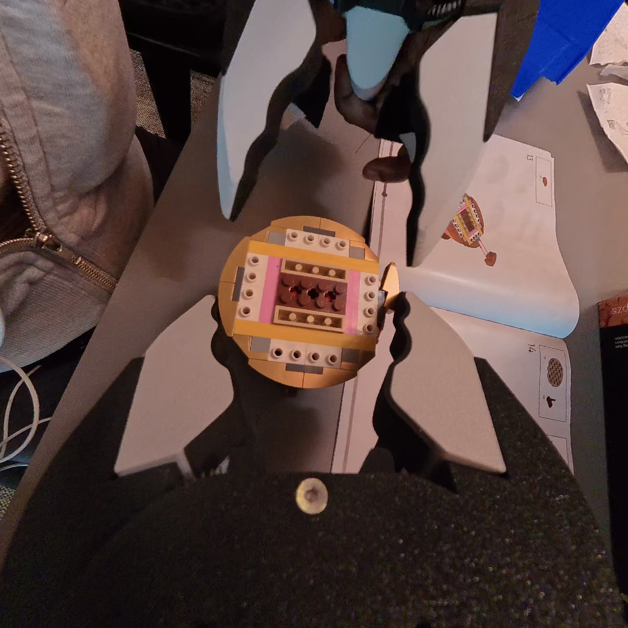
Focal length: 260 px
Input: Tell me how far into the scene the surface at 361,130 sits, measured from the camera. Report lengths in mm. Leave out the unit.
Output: 233
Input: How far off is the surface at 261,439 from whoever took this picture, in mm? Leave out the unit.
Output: 161
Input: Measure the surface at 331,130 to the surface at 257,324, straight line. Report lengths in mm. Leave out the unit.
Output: 202
